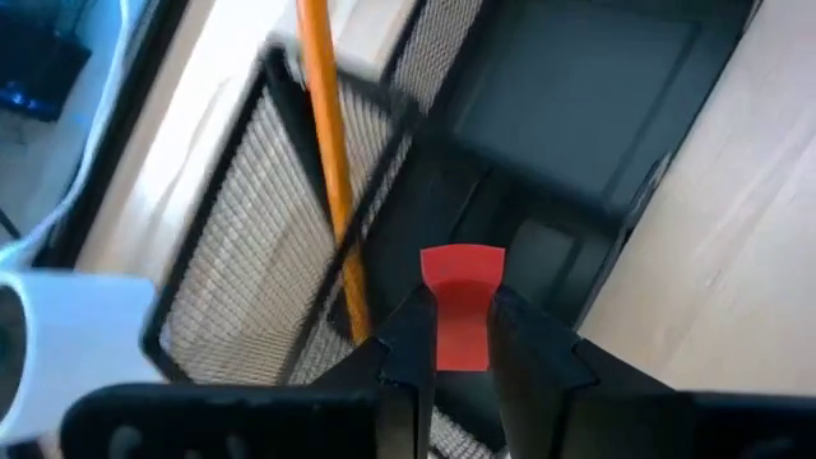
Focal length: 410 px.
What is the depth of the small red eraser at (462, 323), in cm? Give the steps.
Real size ~ 3.2 cm
Edge pixels: (462, 244), (462, 371)
Size in the image = 371 - 244 = 127 px
Depth = focal length * real size / size in the image = 410 * 3.2 / 127 = 10.3 cm
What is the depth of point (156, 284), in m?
0.28
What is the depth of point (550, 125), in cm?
17.7
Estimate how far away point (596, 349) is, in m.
0.07
